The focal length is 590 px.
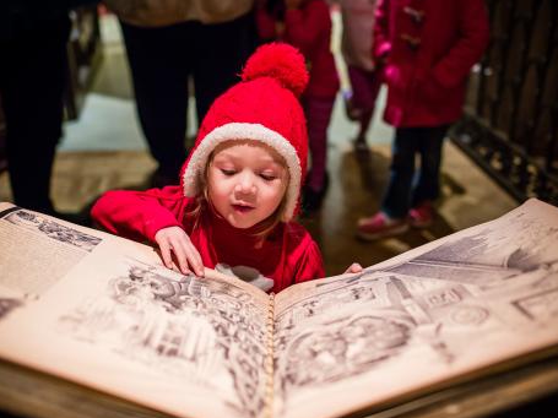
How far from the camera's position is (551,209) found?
0.78m

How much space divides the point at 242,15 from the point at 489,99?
1.66 meters

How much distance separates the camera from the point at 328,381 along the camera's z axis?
616mm

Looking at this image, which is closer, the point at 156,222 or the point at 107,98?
the point at 156,222

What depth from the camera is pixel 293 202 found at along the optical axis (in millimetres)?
986

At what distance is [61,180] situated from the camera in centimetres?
253

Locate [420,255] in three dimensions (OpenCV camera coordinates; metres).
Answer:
(0.20, 0.07, 0.83)

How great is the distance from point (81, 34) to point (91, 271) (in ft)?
10.9

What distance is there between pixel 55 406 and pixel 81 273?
209mm

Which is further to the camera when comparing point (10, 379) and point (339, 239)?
point (339, 239)

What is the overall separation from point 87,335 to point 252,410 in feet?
0.61

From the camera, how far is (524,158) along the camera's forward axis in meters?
2.45

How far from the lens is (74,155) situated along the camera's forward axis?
2.79 metres

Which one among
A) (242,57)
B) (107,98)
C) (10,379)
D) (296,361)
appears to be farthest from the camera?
(107,98)

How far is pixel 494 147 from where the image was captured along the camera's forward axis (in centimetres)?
274

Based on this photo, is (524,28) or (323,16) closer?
(323,16)

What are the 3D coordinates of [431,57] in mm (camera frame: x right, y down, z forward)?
(486, -486, 1873)

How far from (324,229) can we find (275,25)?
78 centimetres

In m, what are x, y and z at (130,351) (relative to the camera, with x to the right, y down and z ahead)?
(-0.15, 0.15, 0.60)

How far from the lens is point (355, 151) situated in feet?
9.44

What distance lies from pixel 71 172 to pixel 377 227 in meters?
1.39

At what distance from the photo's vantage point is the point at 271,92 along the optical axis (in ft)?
3.17

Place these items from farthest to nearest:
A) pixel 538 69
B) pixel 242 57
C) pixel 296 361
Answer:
pixel 538 69 > pixel 242 57 > pixel 296 361
